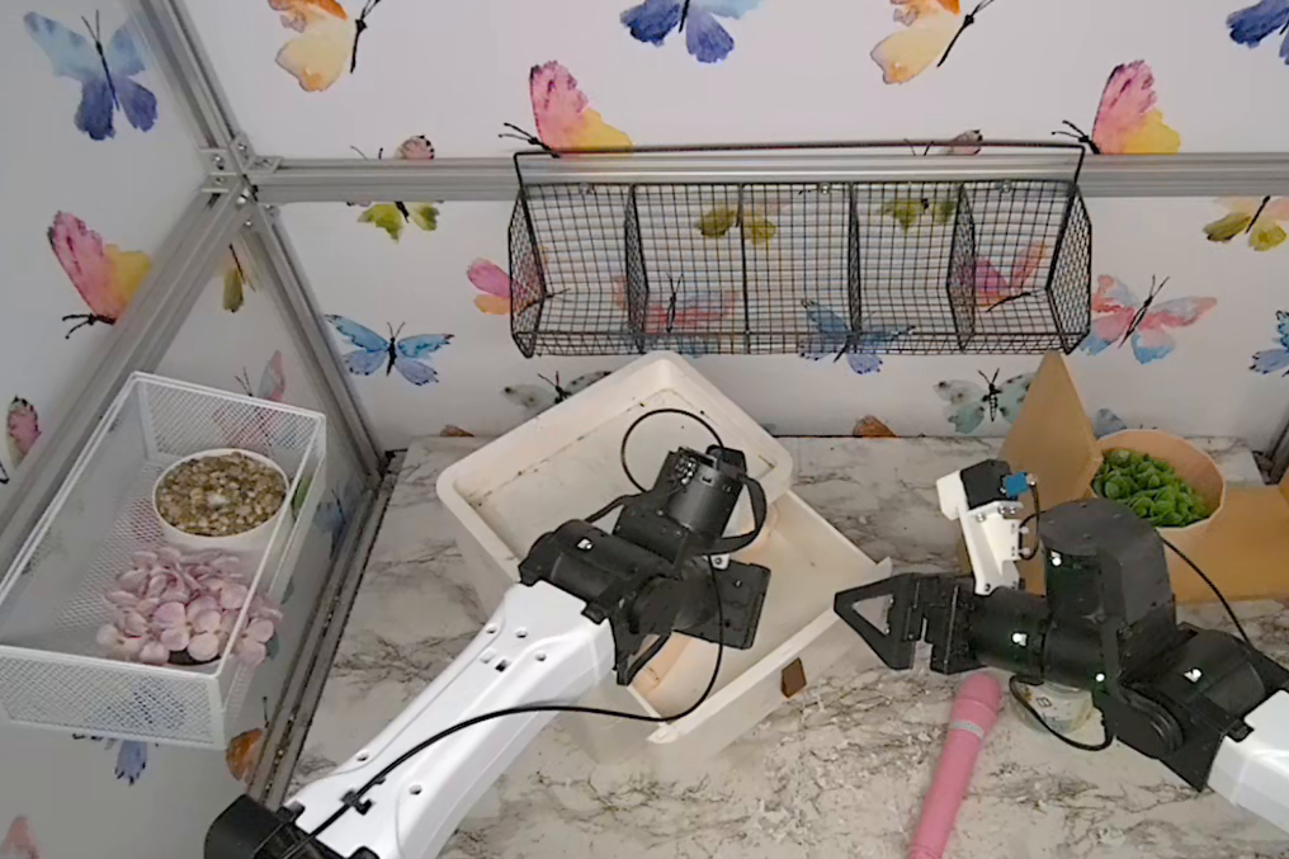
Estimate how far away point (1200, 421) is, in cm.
124.7
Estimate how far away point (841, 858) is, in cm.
90.2
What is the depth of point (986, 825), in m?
0.928
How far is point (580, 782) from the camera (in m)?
0.950
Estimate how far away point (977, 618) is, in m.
0.653
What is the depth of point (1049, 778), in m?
0.957
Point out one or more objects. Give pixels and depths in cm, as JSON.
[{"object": "pink toy microphone", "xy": [980, 695], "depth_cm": 96.2}, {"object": "peach pot green plant", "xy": [1165, 473], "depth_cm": 94.1}, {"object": "wooden shelf stand", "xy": [1275, 532], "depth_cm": 106.5}, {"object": "pink flower petals pile", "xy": [208, 613], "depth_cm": 64.5}, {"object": "white bowl of seeds", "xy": [227, 499], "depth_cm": 73.5}]
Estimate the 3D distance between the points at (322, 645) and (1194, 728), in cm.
96.2
